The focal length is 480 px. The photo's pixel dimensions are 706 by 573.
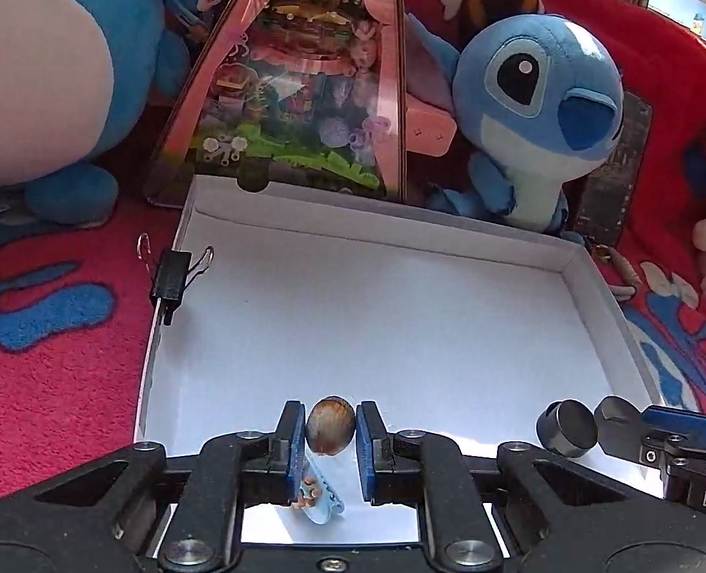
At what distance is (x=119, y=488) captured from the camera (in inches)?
2.87

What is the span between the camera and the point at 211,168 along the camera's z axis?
29.2 cm

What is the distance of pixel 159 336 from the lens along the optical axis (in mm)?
207

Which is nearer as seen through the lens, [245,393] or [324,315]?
[245,393]

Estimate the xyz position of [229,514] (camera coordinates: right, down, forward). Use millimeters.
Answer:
(-20, 37, 70)

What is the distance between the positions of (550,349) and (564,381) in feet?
0.09

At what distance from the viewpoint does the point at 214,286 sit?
10.28 inches

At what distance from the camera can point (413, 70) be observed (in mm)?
322

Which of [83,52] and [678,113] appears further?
[678,113]

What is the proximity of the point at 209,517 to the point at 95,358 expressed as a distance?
174mm

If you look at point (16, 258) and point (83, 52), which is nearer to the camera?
point (83, 52)

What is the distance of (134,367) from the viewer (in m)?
0.21

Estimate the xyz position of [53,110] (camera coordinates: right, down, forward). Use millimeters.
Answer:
(-155, -93, 204)

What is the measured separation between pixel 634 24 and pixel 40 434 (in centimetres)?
56.0

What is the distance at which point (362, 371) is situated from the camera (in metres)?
0.25

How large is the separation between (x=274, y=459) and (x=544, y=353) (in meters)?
0.25

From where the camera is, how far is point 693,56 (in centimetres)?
35.7

